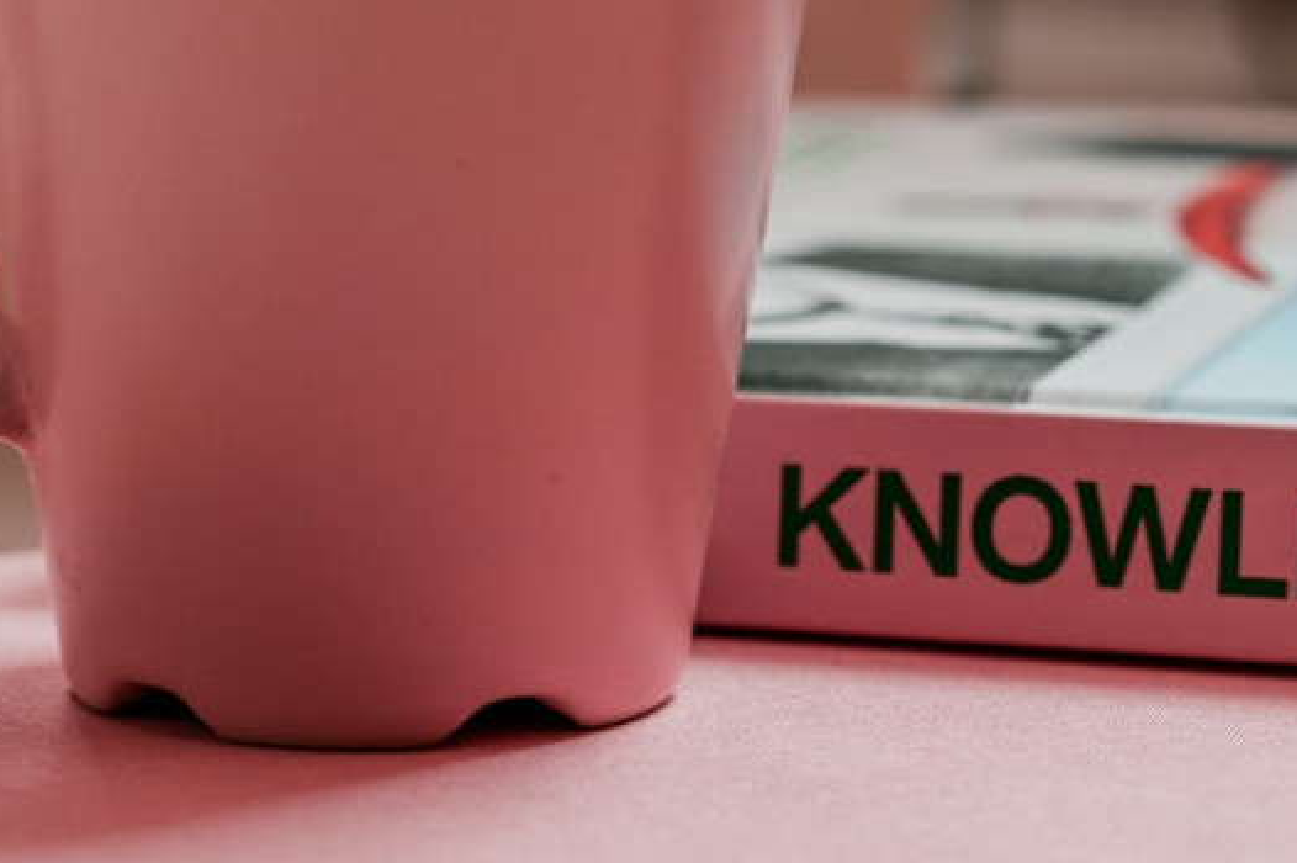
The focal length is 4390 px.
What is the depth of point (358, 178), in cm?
41.0
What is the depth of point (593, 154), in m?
0.41
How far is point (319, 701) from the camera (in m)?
0.43
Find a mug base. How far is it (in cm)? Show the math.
Pixel: (366, 723)
Endpoints: (70, 694), (666, 703)
Span in the image = sqrt((666 - 70)^2 + (703 - 694)^2) = 596 px
Real span: about 5.8 cm
Depth = focal length * real span / span in the image = 4390 * 5.8 / 596 = 42.7 cm
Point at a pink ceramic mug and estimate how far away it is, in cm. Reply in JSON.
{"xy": [324, 173], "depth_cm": 41.0}
